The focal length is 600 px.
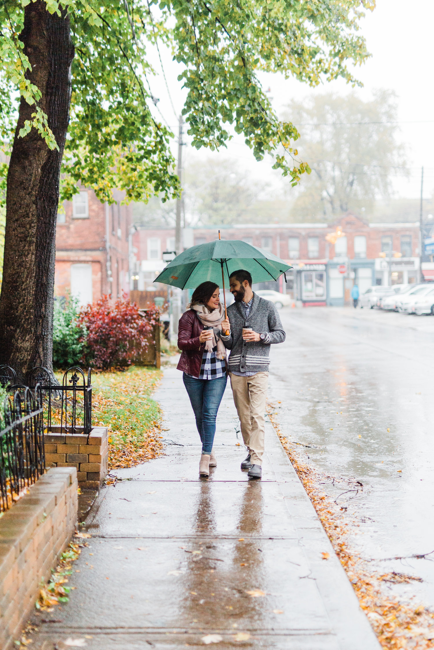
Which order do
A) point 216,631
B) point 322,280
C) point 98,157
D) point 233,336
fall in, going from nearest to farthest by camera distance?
point 216,631 → point 233,336 → point 98,157 → point 322,280

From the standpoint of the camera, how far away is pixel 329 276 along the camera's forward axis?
60500mm

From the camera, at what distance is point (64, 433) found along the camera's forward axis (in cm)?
544

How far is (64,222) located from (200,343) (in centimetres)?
2682

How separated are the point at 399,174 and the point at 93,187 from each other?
194 feet

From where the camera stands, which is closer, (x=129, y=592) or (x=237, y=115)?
(x=129, y=592)

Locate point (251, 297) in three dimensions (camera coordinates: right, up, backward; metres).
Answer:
(0.33, 0.27, -5.82)

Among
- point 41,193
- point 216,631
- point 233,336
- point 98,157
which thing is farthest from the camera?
point 98,157

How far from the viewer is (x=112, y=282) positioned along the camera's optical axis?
33.5 metres

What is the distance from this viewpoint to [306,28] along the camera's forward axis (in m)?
10.2

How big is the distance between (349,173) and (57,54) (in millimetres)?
63691

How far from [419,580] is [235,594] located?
44.9 inches

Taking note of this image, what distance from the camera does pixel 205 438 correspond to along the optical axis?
5.68 m

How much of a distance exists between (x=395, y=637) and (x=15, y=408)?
8.43 ft

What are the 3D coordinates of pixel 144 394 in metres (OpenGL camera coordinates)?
(-1.18, -1.14, -9.78)

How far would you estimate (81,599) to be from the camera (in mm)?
3297

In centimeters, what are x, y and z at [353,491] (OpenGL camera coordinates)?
(121, -148, -534)

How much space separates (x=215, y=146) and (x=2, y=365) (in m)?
4.97

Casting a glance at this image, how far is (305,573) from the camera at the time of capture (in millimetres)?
3609

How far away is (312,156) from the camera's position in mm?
65438

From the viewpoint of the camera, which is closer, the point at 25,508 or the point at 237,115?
the point at 25,508

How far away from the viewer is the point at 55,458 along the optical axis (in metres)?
5.20

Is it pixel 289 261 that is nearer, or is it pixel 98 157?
pixel 98 157
